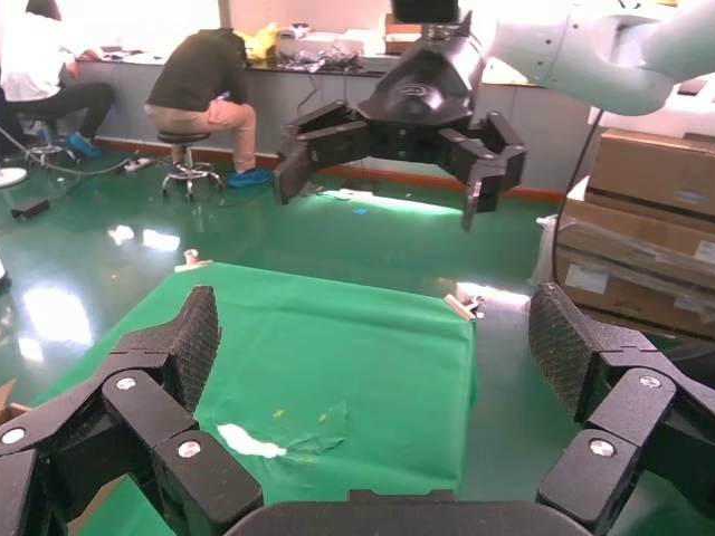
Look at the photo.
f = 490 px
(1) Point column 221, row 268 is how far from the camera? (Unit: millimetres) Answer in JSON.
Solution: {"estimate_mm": 1016}
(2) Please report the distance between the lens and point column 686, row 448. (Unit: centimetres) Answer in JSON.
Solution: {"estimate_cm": 9.9}
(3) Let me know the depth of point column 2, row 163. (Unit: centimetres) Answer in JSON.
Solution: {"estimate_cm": 446.8}
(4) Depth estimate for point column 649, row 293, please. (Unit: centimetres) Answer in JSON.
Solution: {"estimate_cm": 212.4}
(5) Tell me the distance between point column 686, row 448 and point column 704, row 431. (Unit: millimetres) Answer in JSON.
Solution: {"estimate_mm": 5}
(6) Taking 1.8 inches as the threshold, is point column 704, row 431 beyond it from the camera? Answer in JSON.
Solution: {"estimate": true}
